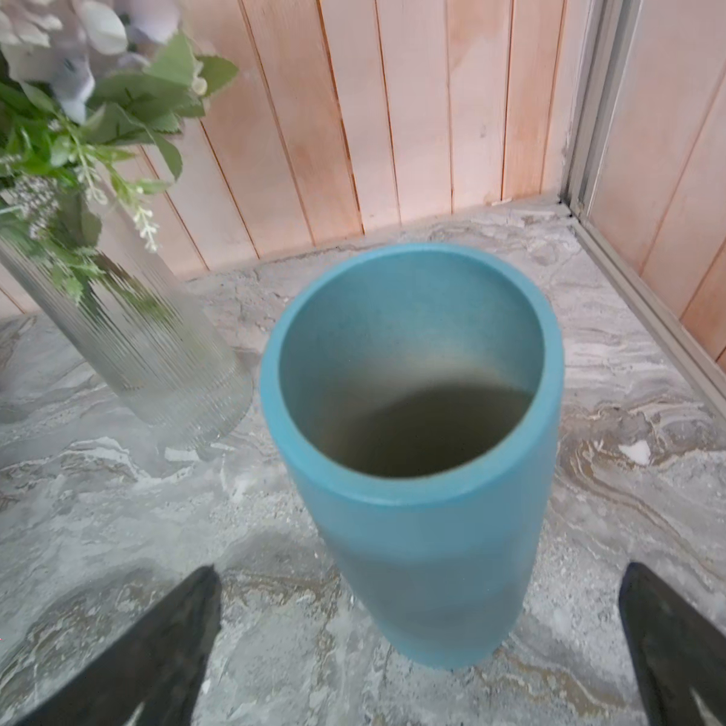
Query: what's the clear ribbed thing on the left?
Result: A vase holding flowers and greenery.
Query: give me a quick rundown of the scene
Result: A blue, open-topped cylindrical container stands on a grey marbled surface between two dark gripper fingers. To its left is a clear ribbed vase with pale flowers and green leaves. Pinkish wood-look panels run along the back, with a metal-framed pane on the right.
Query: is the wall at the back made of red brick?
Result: No, it's light wood-look panels.
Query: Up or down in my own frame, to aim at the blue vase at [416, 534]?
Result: up
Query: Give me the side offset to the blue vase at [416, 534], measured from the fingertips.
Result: right 0.1 centimeters
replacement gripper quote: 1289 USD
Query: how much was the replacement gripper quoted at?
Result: The replacement gripper was quoted at 1289 USD.
